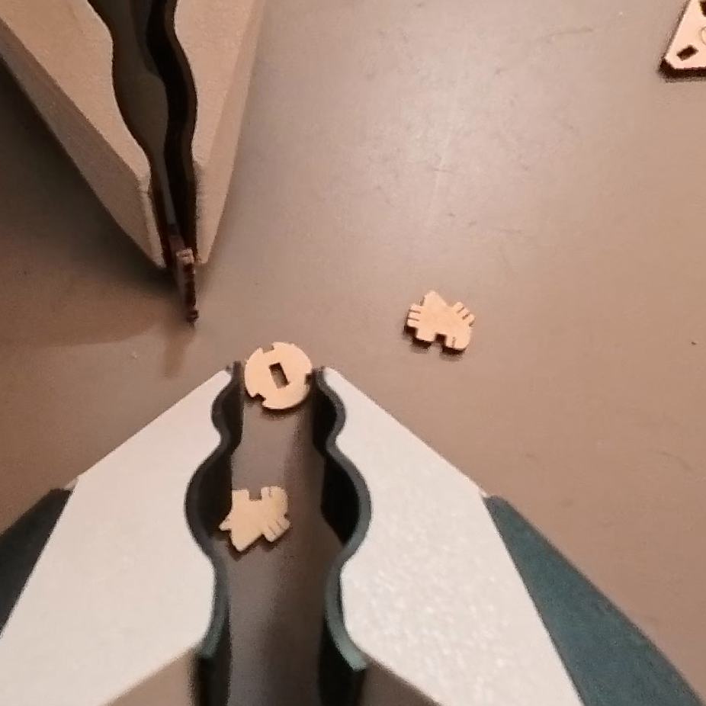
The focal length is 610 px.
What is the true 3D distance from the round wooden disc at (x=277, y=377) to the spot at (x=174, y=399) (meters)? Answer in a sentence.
The estimated distance from the spot at (x=174, y=399) to the round wooden disc at (x=277, y=377) is 0.027m.

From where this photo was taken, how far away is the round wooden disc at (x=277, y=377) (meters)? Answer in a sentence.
The round wooden disc at (x=277, y=377) appears at a camera distance of 0.157m.

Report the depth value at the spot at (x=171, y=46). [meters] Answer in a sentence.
The z-distance from the camera to the spot at (x=171, y=46) is 0.132m.

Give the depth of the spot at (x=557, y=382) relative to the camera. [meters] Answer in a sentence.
Measured from the camera, the spot at (x=557, y=382) is 0.164m away.

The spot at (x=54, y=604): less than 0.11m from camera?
Yes

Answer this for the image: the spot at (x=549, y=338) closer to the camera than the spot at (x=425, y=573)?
No

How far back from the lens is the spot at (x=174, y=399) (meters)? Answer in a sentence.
Measured from the camera, the spot at (x=174, y=399) is 0.151m away.

